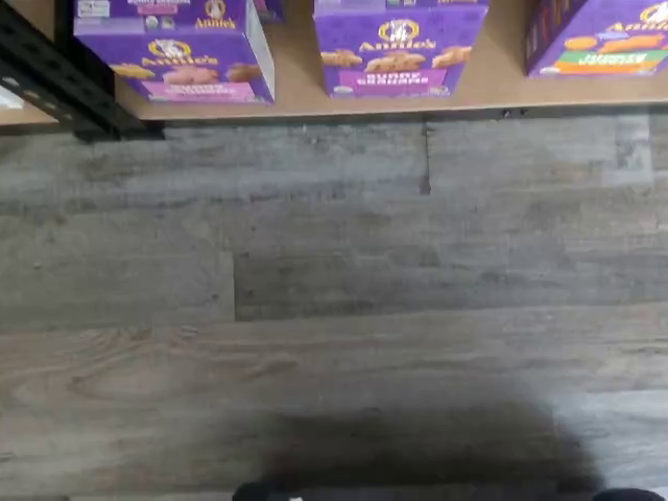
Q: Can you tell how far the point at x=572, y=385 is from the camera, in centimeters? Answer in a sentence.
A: The point at x=572, y=385 lies at roughly 73 cm from the camera.
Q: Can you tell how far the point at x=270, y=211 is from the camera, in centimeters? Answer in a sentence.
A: The point at x=270, y=211 lies at roughly 76 cm from the camera.
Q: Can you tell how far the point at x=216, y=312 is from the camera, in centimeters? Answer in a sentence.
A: The point at x=216, y=312 lies at roughly 75 cm from the camera.
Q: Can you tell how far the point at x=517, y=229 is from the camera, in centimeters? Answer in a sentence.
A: The point at x=517, y=229 lies at roughly 75 cm from the camera.
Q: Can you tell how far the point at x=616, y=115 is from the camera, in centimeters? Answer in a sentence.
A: The point at x=616, y=115 lies at roughly 76 cm from the camera.
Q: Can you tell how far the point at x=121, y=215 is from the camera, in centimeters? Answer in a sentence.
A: The point at x=121, y=215 lies at roughly 77 cm from the camera.
